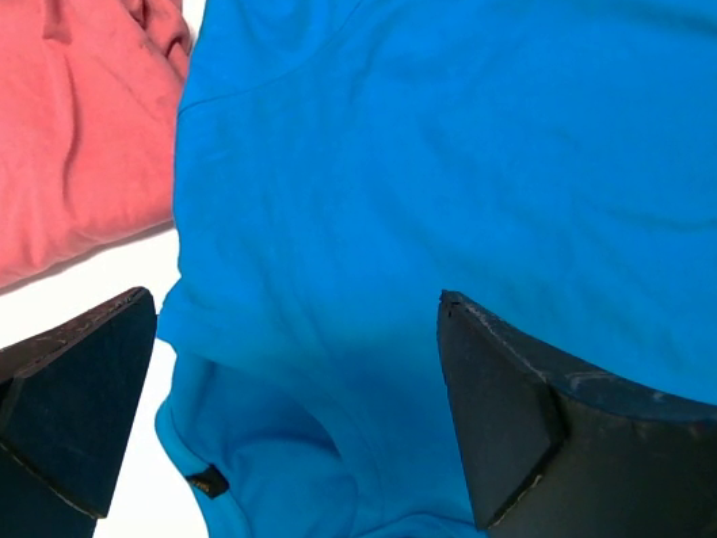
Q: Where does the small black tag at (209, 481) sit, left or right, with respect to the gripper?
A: Left.
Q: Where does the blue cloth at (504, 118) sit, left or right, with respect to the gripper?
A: Right.
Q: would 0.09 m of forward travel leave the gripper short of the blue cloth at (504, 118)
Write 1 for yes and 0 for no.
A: 1
